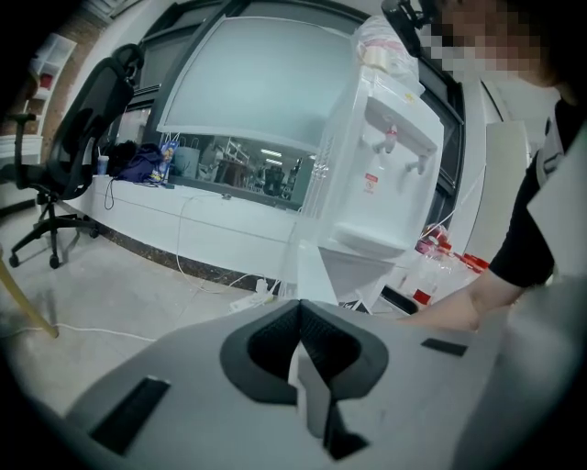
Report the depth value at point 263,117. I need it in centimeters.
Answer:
roughly 70.6cm
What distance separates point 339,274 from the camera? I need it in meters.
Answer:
roughly 0.373m
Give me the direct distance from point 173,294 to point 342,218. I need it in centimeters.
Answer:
roughly 69.0cm
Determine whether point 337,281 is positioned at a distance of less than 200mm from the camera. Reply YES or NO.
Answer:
NO
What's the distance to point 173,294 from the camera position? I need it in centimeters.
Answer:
roughly 43.4cm
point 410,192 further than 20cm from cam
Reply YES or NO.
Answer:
YES
